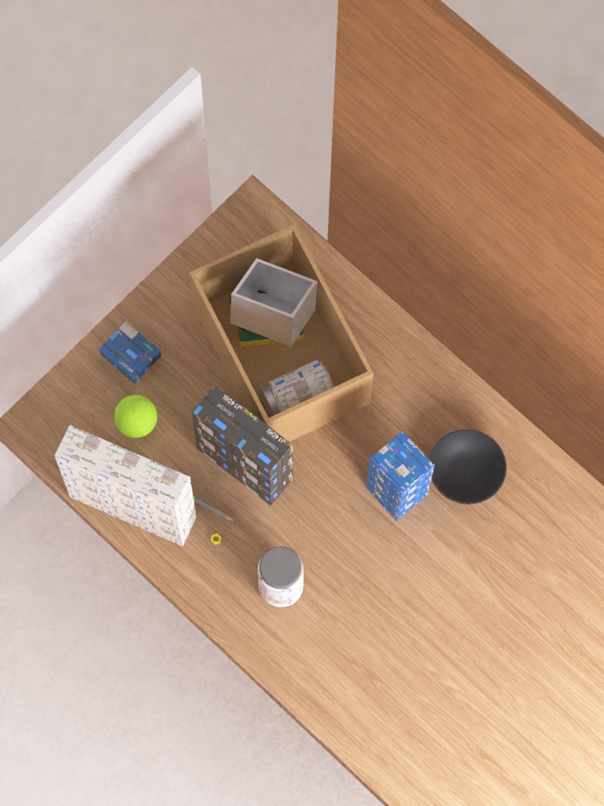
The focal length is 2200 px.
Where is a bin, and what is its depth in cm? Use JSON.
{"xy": [274, 306], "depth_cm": 377.0}
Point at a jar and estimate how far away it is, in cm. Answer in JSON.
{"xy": [296, 387], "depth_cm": 378.7}
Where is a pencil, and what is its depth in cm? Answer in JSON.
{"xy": [212, 508], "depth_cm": 378.5}
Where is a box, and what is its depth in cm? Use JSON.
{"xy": [243, 445], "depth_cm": 360.2}
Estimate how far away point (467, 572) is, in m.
3.763
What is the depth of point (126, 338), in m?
3.856
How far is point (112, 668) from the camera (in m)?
4.617
